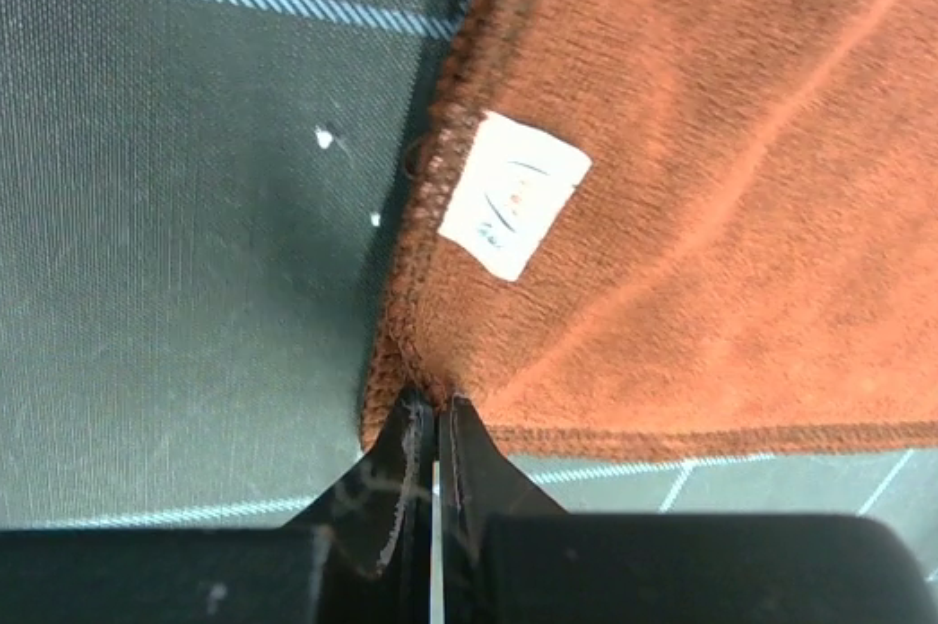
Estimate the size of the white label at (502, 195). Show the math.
Physical size ≈ 2.5 cm
Opposite edges: (466, 250), (544, 132)
Apparent size = √((544 - 466)² + (250 - 132)²) = 141 px
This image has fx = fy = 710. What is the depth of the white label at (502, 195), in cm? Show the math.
Distance from the camera = focal length · physical size / apparent size = 710 · 2.5 / 141 = 12.6 cm
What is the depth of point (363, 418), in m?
0.15
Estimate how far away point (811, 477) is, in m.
0.24
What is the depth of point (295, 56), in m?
0.11
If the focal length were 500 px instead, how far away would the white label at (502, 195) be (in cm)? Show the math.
Distance from the camera = focal length · physical size / apparent size = 500 · 2.5 / 141 = 8.9 cm
